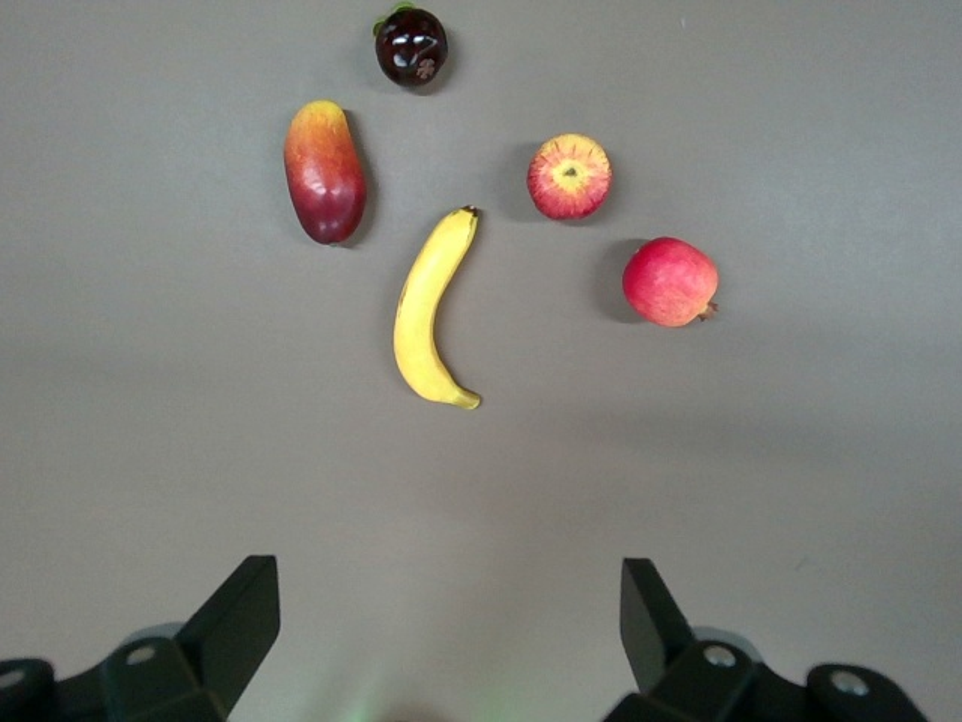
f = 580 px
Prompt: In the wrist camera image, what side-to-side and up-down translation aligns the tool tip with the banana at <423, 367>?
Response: Left 50 millimeters, up 28 millimeters

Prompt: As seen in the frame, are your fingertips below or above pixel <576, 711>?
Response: Above

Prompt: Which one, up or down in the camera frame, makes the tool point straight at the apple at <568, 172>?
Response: Up

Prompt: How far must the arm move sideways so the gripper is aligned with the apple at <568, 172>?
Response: Right 78 millimeters

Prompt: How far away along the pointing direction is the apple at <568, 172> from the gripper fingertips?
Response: 334 millimeters

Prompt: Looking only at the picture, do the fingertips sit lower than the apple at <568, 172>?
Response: Yes

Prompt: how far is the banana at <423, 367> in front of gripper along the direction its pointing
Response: 393 millimeters

